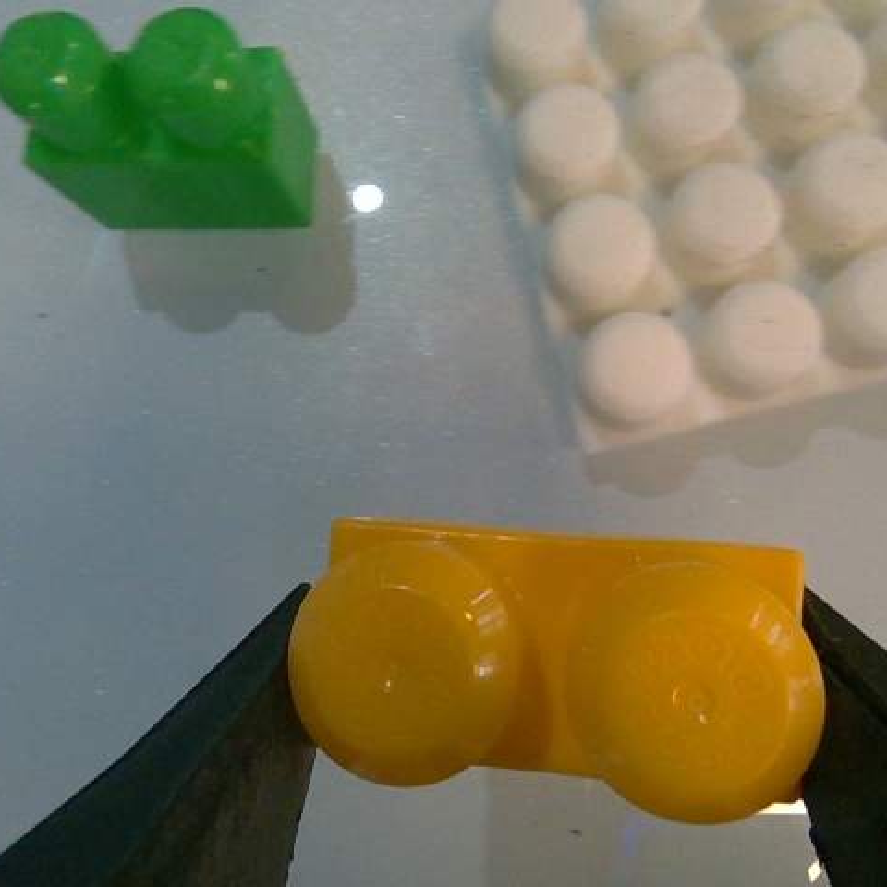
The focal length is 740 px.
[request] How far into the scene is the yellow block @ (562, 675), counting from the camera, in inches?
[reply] 3.5 in
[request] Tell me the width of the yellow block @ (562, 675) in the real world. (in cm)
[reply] 2.8 cm
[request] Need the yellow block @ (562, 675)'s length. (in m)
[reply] 0.057 m
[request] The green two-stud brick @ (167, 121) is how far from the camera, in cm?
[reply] 16.4 cm
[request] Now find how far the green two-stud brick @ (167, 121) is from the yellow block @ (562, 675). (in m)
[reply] 0.150 m
